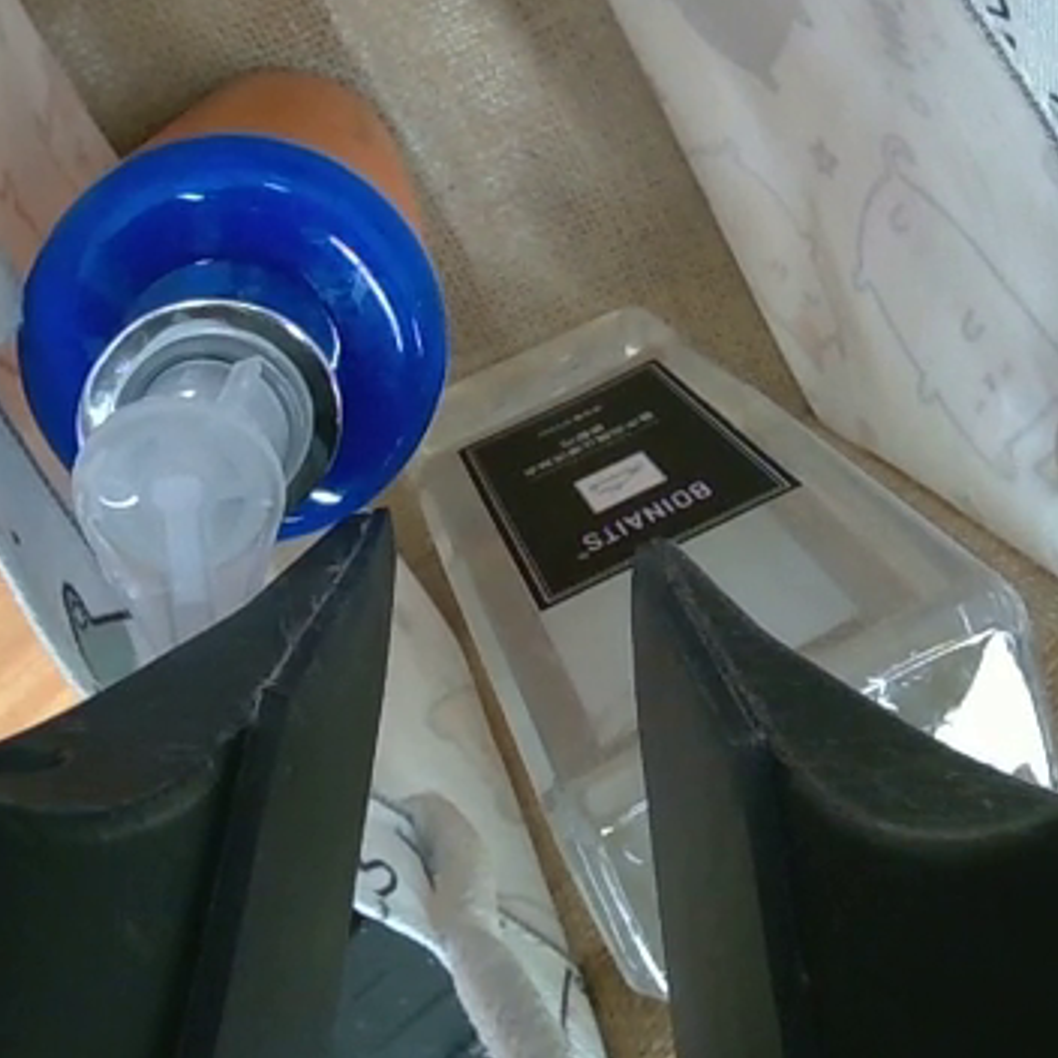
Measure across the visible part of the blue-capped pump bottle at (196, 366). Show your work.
Real size ≈ 5.5 cm
Edges: (46, 433), (431, 264)
Size in the image = √((431 - 46)² + (433 - 264)²) = 420 px
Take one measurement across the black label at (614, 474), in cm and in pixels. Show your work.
Real size ≈ 5.0 cm
Edges: (501, 530), (725, 421)
Size in the image = √((725 - 501)² + (530 - 421)²) = 249 px
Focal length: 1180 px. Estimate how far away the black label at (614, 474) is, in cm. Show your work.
Distance from the camera = focal length · real size / size in the image = 1180 · 5.0 / 249 = 23.7 cm
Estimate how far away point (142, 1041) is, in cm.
6.1
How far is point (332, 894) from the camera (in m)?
0.10
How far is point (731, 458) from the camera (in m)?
0.22
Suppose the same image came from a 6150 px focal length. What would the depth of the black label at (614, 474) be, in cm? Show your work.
Distance from the camera = focal length · real size / size in the image = 6150 · 5.0 / 249 = 123.5 cm
